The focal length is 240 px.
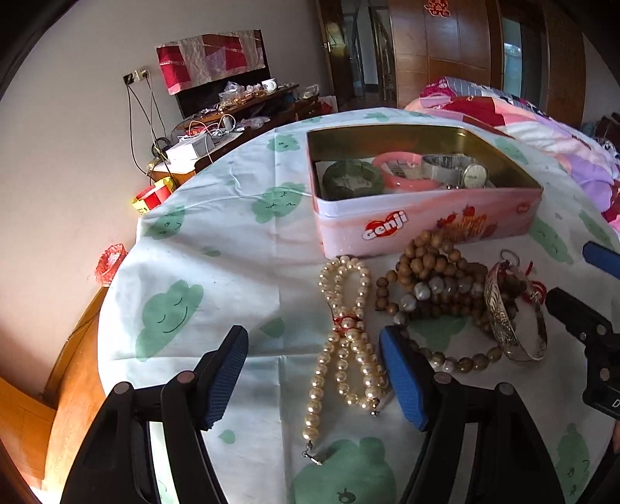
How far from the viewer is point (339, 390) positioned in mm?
101

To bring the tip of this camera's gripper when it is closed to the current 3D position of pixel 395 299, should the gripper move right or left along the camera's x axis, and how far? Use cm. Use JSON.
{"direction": "right", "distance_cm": 4.8}

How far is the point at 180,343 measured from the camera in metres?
0.12

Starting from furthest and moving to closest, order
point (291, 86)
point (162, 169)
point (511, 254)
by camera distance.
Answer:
point (291, 86) > point (162, 169) > point (511, 254)

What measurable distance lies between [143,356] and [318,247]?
144 mm

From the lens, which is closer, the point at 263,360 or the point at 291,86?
the point at 263,360

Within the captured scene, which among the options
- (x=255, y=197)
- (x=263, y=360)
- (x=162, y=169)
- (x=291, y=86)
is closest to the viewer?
(x=263, y=360)

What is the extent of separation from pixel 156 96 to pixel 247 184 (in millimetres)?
1383

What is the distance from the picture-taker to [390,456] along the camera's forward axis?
7.4 centimetres

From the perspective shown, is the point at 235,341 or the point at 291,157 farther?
the point at 291,157

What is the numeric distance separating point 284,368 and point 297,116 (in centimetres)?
187.0

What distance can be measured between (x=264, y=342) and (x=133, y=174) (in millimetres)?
1455

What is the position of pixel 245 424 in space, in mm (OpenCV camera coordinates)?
(-31, 73, 90)

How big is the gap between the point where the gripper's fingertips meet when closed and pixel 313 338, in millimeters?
8

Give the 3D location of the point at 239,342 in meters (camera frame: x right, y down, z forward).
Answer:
(-0.034, 0.035, 0.105)

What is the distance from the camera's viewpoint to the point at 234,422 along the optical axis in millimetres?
90

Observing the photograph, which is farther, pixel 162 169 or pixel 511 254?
pixel 162 169

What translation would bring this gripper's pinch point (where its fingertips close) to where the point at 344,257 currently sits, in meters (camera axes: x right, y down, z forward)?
(0.021, -0.041, 0.024)

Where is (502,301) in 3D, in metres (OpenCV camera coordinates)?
(0.088, 0.016, 0.084)

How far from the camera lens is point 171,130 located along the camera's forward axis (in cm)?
110.6

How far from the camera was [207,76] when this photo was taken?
100.8cm

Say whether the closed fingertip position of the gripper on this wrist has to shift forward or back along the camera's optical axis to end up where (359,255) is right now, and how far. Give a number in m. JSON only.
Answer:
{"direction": "forward", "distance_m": 0.026}

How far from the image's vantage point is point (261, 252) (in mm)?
173

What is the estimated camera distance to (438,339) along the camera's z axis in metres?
0.11

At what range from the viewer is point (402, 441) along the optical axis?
78 mm

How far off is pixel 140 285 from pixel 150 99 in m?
1.44

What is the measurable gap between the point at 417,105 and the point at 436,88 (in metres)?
0.41
